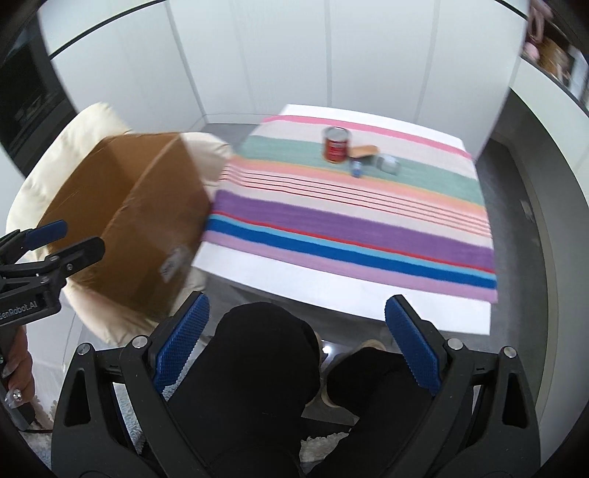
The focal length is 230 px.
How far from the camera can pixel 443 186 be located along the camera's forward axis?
417 millimetres

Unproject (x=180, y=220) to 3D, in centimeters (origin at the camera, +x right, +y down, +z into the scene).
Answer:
(-19.4, -2.0, 34.8)

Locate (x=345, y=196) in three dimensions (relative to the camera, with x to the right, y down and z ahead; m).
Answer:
(0.093, -0.067, 0.420)

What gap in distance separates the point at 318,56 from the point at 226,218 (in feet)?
3.139

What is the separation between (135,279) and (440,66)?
1.261 metres

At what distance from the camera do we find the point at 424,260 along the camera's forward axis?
34.1cm

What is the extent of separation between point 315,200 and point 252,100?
1107 millimetres

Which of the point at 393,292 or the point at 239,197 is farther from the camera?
the point at 239,197

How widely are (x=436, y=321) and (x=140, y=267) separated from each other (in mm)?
459

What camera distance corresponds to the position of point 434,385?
0.178ft

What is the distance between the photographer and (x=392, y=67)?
0.767 m

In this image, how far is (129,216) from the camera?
0.783ft

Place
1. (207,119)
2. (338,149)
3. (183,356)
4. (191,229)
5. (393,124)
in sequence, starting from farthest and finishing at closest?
(207,119), (393,124), (338,149), (191,229), (183,356)

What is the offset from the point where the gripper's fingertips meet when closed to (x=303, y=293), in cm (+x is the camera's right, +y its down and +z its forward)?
(1.1, 5.6, 20.6)

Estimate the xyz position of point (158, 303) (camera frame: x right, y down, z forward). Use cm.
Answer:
(-23.9, 12.4, 33.0)

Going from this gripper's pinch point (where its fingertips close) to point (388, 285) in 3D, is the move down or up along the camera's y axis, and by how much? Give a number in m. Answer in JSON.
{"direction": "down", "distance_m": 0.047}

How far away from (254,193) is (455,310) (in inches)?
16.91

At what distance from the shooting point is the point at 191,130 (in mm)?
1325

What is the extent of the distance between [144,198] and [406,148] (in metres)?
0.551

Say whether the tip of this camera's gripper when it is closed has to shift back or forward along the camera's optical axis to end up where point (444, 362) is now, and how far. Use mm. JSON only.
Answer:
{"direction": "back", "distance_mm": 71}

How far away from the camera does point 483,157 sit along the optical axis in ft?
3.568

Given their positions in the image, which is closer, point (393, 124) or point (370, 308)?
point (370, 308)

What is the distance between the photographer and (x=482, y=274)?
31.1 cm

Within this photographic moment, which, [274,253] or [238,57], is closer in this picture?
[274,253]

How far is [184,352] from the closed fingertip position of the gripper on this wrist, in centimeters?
7.2

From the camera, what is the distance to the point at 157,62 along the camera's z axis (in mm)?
814

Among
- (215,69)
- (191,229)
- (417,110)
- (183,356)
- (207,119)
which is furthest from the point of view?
(207,119)
